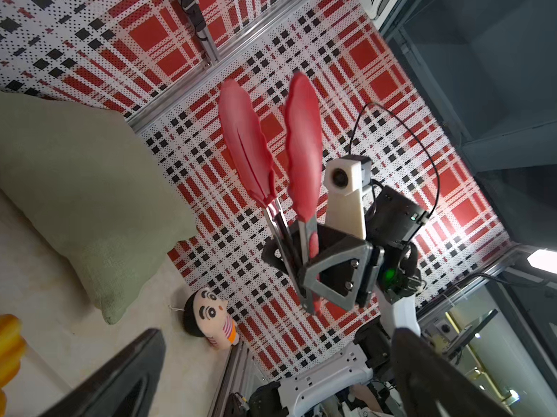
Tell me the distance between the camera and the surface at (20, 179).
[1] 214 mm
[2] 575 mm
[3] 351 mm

3

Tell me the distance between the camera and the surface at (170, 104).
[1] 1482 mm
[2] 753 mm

2

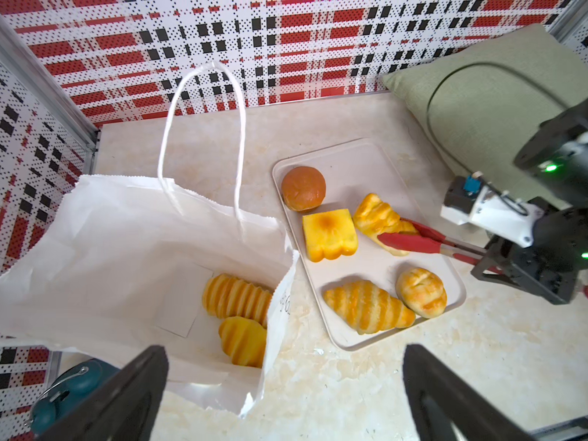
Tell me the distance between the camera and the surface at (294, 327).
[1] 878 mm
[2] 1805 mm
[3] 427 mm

3

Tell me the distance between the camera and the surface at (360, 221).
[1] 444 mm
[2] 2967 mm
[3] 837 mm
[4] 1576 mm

1

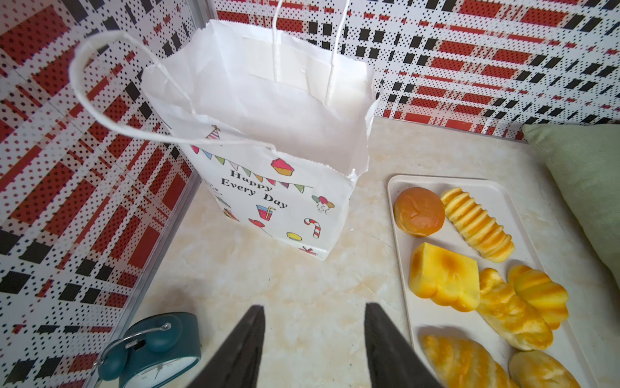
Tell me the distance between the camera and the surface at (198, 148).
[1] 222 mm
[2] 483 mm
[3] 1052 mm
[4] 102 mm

1

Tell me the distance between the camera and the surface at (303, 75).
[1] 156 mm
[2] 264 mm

2

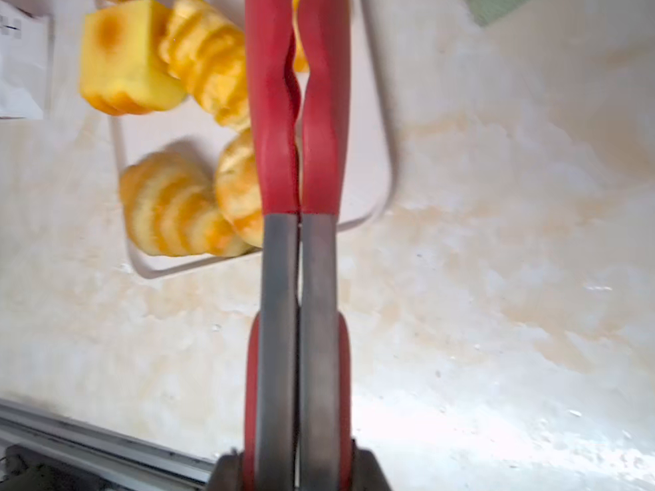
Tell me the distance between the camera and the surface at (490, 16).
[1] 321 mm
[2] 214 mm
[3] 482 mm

2

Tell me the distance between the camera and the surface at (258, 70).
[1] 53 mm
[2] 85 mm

2

